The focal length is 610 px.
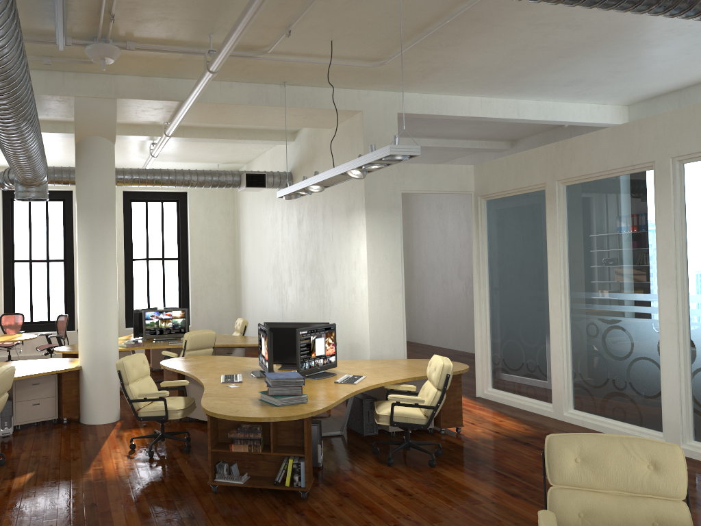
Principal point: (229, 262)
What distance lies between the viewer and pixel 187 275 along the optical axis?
593 inches

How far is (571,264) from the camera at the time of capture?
7.35m

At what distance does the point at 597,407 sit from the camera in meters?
7.02

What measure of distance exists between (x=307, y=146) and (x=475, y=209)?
3010mm

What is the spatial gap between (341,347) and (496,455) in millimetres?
3412

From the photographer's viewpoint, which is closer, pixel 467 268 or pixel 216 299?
pixel 467 268

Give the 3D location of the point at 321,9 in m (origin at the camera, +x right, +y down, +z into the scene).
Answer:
(0.90, -2.46, 5.91)

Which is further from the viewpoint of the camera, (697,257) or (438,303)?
(438,303)

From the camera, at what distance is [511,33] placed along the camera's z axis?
6.63 m

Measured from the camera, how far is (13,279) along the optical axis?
14128 mm

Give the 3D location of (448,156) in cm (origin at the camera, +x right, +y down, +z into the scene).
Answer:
(496, -241, 1373)

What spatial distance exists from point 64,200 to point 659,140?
1175cm

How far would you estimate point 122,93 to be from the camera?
25.2 ft

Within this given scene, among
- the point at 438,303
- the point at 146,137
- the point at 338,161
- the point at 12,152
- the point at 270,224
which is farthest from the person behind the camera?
the point at 438,303

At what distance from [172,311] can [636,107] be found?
27.0 ft

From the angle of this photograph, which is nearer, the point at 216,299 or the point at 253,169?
the point at 253,169

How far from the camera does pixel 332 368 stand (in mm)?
6916

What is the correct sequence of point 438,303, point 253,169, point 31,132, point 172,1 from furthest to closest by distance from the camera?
point 438,303 > point 253,169 > point 31,132 > point 172,1

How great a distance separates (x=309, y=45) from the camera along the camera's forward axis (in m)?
6.83

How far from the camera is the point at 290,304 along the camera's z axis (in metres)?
11.4

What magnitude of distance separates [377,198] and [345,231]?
2.62 ft

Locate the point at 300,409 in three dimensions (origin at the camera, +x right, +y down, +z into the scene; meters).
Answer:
(0.59, 1.23, 5.07)

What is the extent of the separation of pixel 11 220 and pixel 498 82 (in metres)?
10.6
